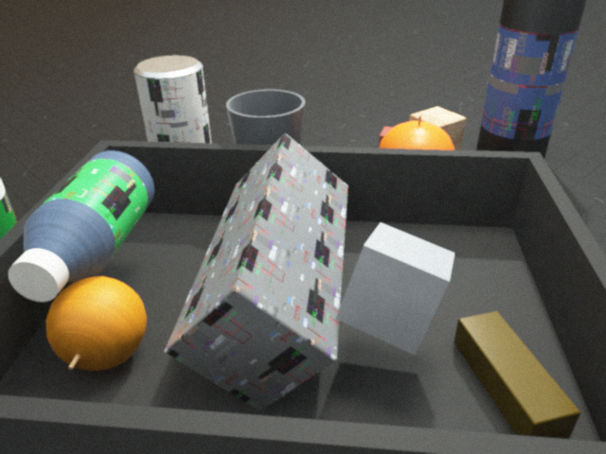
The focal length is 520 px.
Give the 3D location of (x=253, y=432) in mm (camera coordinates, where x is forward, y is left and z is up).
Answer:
(229, 22, -90)

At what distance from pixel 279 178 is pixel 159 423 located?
0.639ft

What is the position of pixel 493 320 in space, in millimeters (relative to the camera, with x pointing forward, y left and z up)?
(352, -129, -63)

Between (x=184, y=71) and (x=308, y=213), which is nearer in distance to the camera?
(x=308, y=213)

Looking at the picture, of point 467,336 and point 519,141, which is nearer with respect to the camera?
point 467,336

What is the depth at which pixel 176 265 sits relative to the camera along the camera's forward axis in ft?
1.469

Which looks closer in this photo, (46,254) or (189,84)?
(46,254)

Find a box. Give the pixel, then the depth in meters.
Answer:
(269, 281), 0.292 meters

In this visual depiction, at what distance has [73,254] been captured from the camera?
321mm

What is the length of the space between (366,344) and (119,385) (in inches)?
6.63

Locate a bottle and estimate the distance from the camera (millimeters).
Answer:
(81, 225), 327 millimeters

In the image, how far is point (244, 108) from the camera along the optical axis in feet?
1.717

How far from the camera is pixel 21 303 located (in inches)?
14.36

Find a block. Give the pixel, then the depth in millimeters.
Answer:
[515, 378], 311 millimeters

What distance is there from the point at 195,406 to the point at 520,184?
1.080ft

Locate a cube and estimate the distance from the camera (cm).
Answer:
(396, 288), 29.6 cm

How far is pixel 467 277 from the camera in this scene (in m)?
0.427

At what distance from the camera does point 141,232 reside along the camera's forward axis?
491mm

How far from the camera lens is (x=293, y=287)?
30.4 cm

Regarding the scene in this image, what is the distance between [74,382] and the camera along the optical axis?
0.344 metres

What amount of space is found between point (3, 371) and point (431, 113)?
496 mm
